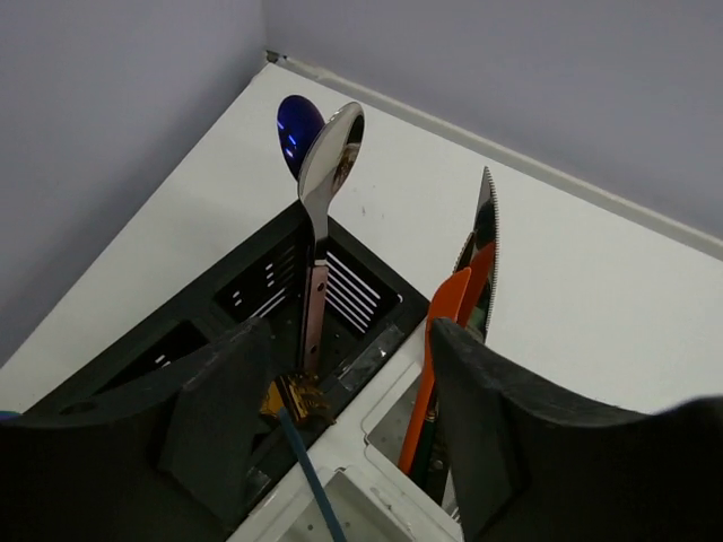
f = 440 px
My fingers vs the blue spoon seen at 296,124: how far apart, left to right, in mm?
The arm's lateral step to align the jaws with the blue spoon seen at 296,124 is 31 mm to the left.

Figure out whether the serrated silver knife seen at 486,237 lies left or right of the hand.
From the hand's current position, the serrated silver knife seen at 486,237 is to the right.

Identify the one nearer the gripper fingertips: the silver spoon seen at 334,158 or the thin blue handle seen at 311,474.
Given the silver spoon seen at 334,158 and the thin blue handle seen at 311,474, the closer one to the gripper is the thin blue handle.

Tell me which way, left or right, the TCP should go for the orange utensil seen at 450,297.
Aligning the TCP with the orange utensil seen at 450,297 requires a shift to the right.

Is the blue spoon seen at 296,124 beyond where the jaws end up after a 300 mm advance along their pointing direction? Write 1 for yes and 0 for no.
0

